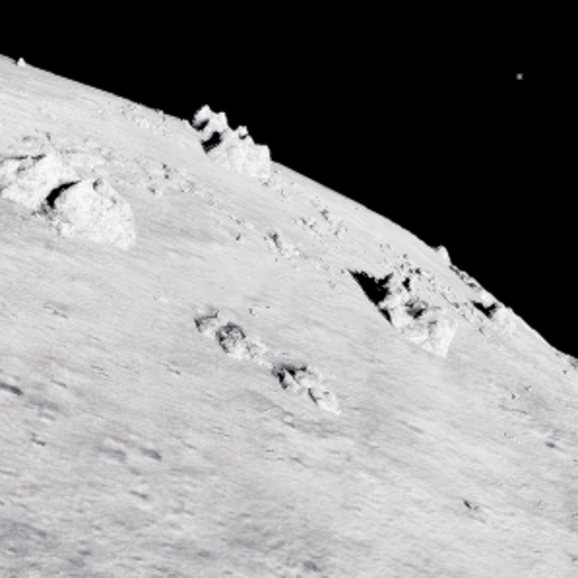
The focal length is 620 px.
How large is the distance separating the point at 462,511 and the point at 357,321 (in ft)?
50.9

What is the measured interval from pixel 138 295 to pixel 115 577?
14256 mm

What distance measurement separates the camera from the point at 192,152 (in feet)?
170

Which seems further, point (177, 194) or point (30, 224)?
point (177, 194)

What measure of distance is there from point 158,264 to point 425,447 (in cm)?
1446

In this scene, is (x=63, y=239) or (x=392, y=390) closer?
(x=63, y=239)

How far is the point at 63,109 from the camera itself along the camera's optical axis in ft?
144

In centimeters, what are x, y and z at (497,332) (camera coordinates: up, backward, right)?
(-367, -6534, 2041)

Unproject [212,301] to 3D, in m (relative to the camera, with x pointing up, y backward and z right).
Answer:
(-0.41, -29.74, -3.72)

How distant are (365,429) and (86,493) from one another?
47.4ft

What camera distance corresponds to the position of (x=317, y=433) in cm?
2414

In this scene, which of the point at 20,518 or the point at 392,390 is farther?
the point at 392,390

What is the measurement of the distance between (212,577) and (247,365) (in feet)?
38.0

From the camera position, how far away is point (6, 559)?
11961 millimetres

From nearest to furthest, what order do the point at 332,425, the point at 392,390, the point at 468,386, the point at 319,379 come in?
the point at 332,425 → the point at 319,379 → the point at 392,390 → the point at 468,386

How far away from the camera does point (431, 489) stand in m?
25.4

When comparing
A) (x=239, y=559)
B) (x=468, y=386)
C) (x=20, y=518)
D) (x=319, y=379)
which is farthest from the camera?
(x=468, y=386)

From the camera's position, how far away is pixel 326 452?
23.2 m

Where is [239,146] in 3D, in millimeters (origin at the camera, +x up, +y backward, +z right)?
(12825, -53481, -4453)

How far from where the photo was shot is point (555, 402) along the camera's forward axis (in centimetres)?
5036

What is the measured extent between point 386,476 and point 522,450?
1406 cm

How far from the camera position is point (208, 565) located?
14962 millimetres

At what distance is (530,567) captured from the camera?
24.1 metres
